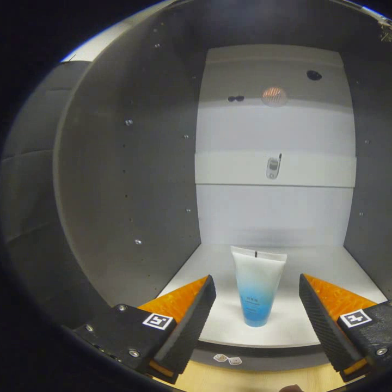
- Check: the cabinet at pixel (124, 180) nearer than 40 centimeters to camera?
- yep
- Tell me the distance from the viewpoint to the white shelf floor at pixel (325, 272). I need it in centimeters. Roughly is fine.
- It's 22 centimeters away.
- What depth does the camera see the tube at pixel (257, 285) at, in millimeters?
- 130 millimeters, roughly.
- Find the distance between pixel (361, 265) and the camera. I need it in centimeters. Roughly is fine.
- That's 19 centimeters.
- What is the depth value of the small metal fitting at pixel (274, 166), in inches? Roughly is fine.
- 13 inches or so.
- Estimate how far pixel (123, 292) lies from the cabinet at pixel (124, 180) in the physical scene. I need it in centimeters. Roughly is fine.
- The distance is about 15 centimeters.
